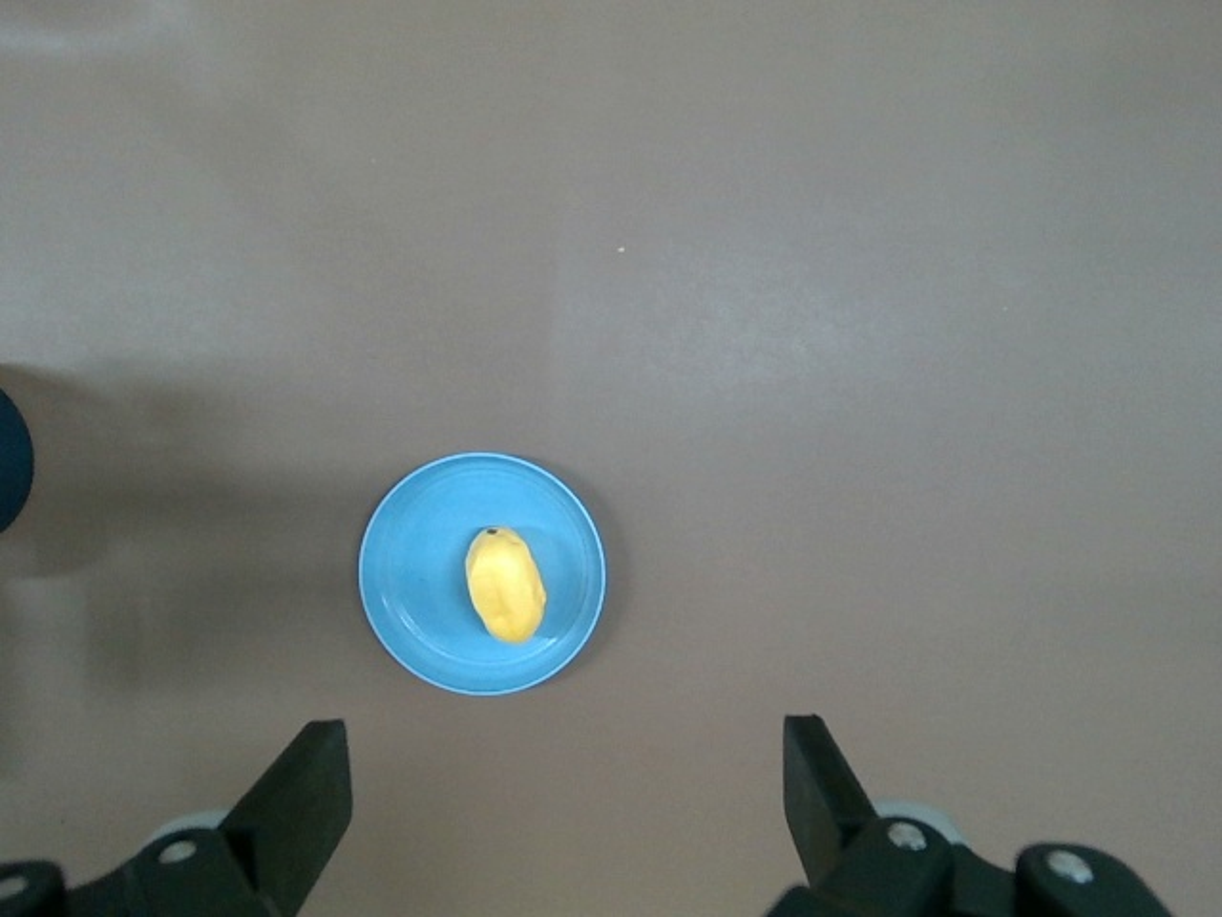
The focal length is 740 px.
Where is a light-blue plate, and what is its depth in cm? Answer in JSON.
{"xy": [430, 516], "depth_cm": 59.9}
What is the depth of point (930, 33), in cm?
57.0
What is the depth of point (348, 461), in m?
0.60
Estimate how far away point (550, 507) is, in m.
0.59
